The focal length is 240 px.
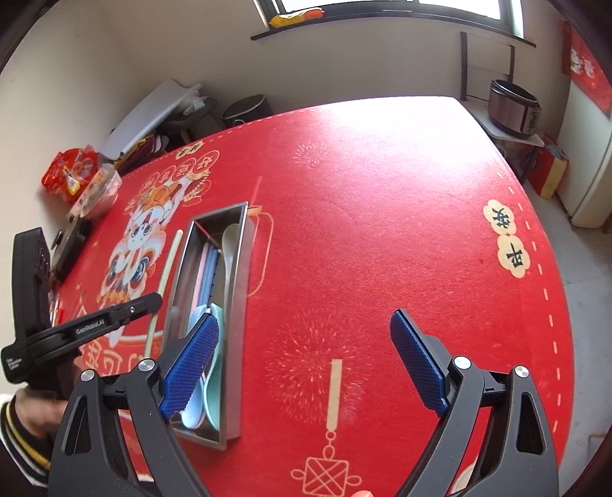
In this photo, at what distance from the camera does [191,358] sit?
0.086 metres

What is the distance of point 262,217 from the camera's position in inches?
13.07

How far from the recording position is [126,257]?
402 millimetres

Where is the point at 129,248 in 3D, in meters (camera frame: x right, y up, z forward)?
(-0.375, 0.012, 0.414)

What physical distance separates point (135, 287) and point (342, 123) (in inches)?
19.55

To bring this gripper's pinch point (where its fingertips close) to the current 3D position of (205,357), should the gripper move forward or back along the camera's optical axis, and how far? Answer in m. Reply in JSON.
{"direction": "back", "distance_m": 0.030}

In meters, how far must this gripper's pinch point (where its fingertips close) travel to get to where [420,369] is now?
0.070

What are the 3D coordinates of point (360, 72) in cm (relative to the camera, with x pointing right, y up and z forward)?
(29.1, 90.6, 89.3)

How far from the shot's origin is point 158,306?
20.0 centimetres

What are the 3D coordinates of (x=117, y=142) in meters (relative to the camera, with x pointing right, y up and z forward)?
(-0.879, 0.532, 0.777)

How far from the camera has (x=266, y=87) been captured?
101.5 cm

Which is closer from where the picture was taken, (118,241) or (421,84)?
(118,241)

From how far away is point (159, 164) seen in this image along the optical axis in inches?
23.54

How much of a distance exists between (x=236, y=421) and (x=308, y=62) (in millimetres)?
1312

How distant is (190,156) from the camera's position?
0.537m

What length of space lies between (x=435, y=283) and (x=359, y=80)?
1170 mm

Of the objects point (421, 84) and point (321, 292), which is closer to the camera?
point (321, 292)

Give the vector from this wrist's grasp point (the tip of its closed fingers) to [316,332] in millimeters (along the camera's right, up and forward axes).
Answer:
(14, -42, 99)

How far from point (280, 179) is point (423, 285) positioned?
10.42 inches

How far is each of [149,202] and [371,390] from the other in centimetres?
58.7

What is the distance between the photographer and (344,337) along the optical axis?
218mm

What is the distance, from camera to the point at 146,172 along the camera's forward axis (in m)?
0.608

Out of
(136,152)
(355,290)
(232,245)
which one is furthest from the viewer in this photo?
(136,152)

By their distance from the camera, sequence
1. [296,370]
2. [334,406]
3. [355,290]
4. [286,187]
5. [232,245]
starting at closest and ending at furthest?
[334,406]
[296,370]
[355,290]
[232,245]
[286,187]

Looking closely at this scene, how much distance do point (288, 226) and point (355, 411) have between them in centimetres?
23.2

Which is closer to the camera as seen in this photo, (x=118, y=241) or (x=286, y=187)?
(x=286, y=187)

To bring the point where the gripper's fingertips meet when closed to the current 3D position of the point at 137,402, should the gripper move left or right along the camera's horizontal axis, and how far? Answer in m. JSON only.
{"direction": "left", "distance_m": 0.054}
